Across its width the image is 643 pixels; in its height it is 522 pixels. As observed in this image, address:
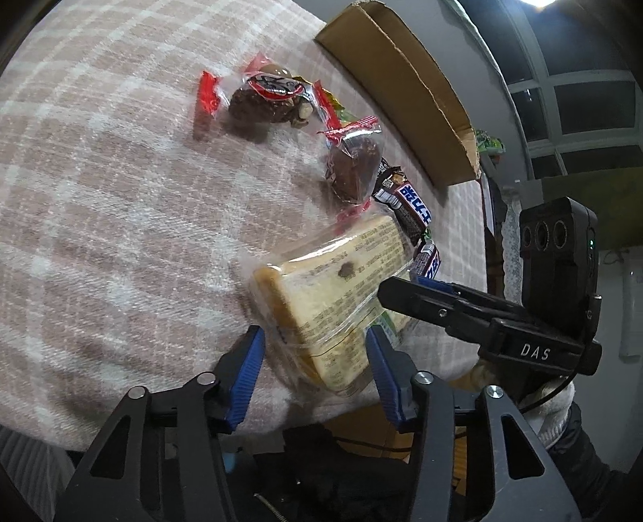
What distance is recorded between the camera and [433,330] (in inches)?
10.21

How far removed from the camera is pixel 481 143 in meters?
0.718

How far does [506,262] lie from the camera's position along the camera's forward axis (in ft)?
3.295

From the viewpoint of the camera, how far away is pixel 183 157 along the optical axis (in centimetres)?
10.9

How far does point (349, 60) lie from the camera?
0.627 ft

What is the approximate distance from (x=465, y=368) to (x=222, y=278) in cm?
42.5

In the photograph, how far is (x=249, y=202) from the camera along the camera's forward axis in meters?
0.133

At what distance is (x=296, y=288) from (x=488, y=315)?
9.6 centimetres

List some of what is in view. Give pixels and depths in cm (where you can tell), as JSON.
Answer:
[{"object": "clear-wrapped bread slice", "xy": [322, 297]}, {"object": "cardboard box", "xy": [402, 88], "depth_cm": 19.6}, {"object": "checked tablecloth", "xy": [101, 181]}]

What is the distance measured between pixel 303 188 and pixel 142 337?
0.131 meters

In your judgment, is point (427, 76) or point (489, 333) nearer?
point (489, 333)

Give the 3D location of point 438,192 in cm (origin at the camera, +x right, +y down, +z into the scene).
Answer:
(17.0, -10.4, 30.6)

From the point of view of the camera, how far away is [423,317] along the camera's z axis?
12.8 cm

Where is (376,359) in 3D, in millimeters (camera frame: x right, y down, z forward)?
(24, 38, 94)

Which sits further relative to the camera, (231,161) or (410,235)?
(410,235)

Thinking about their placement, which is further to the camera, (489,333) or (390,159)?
(390,159)

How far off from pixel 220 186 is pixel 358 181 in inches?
3.56

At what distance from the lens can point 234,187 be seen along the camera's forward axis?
0.128 metres
